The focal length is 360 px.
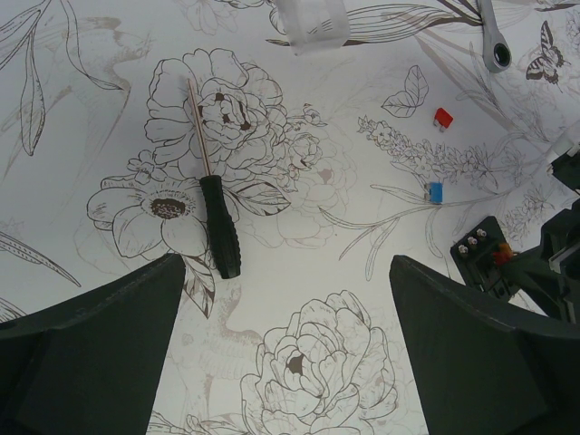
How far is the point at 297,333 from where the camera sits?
0.279 meters

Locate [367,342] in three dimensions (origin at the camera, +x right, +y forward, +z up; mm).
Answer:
(66, 303, -106)

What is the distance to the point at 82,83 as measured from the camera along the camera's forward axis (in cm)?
23.4

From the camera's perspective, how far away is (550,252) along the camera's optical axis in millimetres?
239

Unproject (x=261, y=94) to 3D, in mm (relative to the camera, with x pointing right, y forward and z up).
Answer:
(-23, 283, 99)

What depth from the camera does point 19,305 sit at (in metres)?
0.213

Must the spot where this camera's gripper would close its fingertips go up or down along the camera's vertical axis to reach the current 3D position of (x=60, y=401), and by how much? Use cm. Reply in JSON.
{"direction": "down", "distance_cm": 2.0}

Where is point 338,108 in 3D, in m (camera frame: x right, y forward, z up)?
(0.042, 0.309, 0.096)

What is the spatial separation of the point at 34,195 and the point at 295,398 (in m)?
0.232

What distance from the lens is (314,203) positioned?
0.293 meters

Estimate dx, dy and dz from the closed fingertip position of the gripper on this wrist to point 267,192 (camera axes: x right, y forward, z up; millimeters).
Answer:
(-11, 129, 38)

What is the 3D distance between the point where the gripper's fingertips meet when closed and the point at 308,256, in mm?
140

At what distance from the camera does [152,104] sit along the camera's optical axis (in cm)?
25.0

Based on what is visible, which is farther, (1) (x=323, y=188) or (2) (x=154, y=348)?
(1) (x=323, y=188)

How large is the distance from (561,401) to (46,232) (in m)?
0.257

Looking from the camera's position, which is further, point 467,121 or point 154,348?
point 467,121

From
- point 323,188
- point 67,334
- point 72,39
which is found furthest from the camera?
point 323,188

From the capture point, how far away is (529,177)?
400mm

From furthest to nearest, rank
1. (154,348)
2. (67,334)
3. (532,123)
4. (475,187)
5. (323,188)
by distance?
(532,123) > (475,187) > (323,188) > (154,348) > (67,334)

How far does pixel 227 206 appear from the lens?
0.266 metres

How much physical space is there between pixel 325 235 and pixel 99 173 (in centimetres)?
17.4

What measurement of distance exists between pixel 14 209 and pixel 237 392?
0.629ft

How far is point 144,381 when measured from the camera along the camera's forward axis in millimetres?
112

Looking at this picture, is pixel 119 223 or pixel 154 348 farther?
pixel 119 223

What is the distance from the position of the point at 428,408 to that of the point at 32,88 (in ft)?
0.905

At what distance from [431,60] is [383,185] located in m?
0.146

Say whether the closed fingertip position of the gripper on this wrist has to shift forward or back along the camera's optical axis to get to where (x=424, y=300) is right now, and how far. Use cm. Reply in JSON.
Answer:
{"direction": "back", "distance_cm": 3.7}
